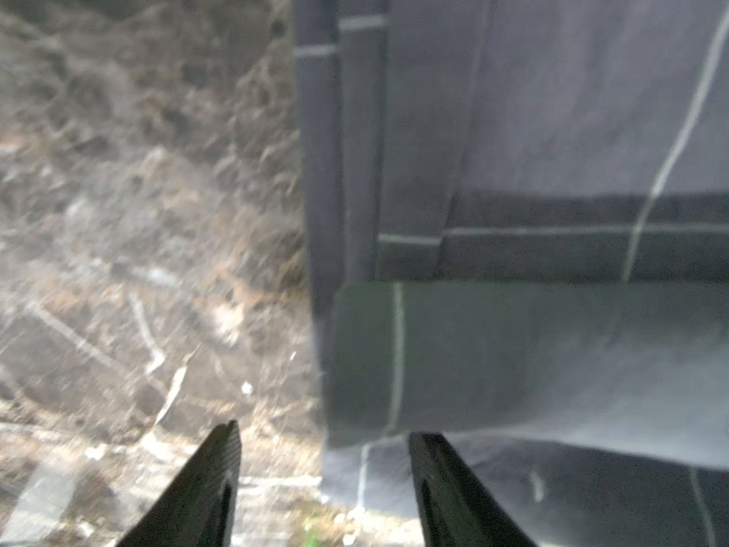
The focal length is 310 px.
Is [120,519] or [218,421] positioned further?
[120,519]

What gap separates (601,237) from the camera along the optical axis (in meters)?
0.08

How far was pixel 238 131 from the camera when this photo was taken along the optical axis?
0.232 feet

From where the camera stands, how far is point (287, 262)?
0.290 ft

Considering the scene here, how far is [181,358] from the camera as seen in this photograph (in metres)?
0.11

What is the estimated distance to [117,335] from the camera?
0.11m

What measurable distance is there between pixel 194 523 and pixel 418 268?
7.5 cm

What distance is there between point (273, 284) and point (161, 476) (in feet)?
0.48

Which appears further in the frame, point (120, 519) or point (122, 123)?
point (120, 519)

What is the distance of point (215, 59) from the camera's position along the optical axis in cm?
6.3

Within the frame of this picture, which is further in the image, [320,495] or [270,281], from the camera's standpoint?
[320,495]

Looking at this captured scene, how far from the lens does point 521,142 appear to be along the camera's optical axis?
67 millimetres

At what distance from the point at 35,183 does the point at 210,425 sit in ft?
0.35

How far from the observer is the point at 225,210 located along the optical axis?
3.18 inches

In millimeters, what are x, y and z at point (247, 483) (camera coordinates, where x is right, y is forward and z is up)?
(-61, 154, -101)

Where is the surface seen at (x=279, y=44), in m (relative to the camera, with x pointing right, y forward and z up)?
(-0.018, 0.062, 0.045)

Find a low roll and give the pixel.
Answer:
(562, 355)

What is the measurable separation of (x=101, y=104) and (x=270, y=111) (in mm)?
43
